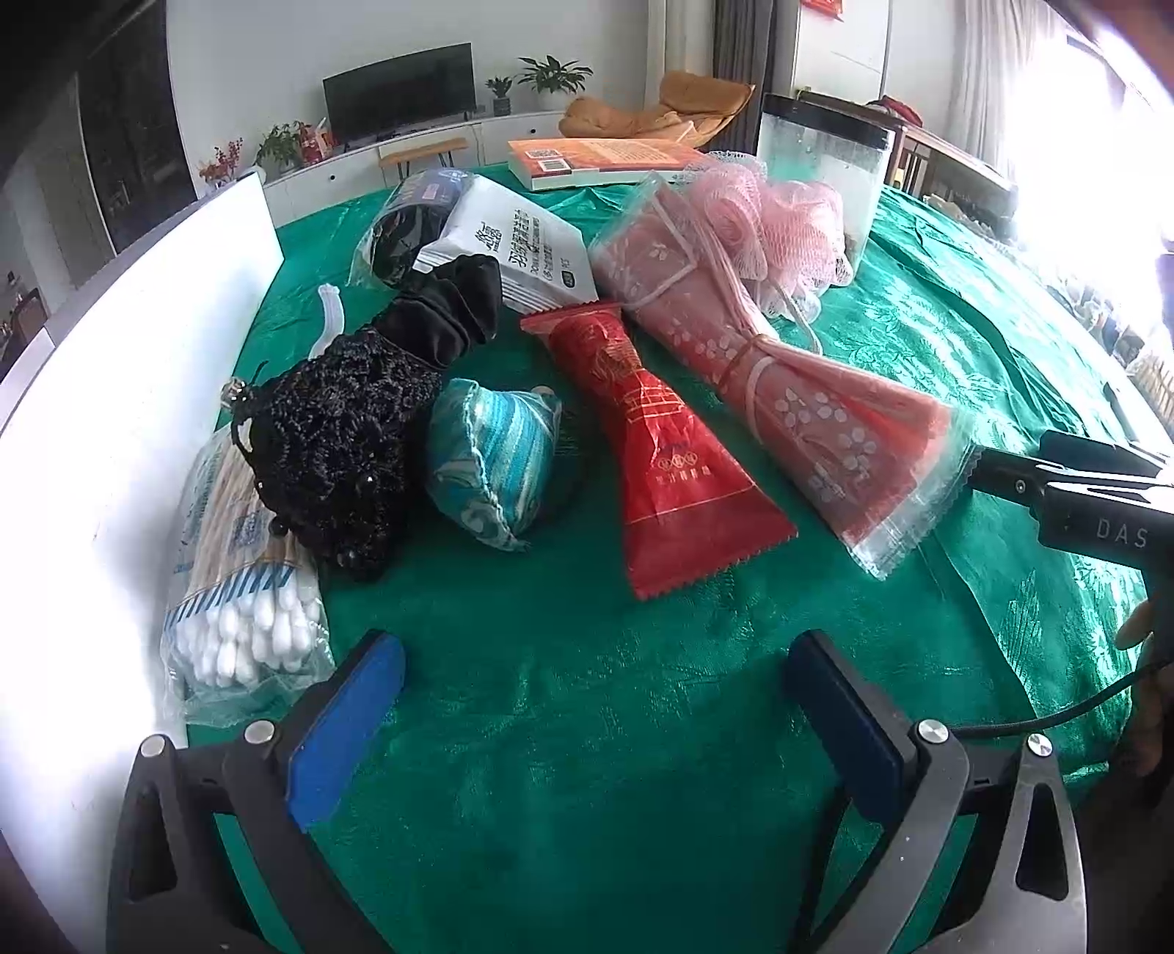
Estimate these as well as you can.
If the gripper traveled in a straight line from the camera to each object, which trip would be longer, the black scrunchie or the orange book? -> The orange book.
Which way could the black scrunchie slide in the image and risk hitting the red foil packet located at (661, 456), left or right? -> Right.
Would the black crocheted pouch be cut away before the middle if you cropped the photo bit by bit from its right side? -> No.
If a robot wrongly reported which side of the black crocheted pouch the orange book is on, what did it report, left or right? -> Left.
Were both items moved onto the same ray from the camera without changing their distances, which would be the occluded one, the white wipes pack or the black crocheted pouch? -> The white wipes pack.
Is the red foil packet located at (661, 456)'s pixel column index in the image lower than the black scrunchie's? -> No.
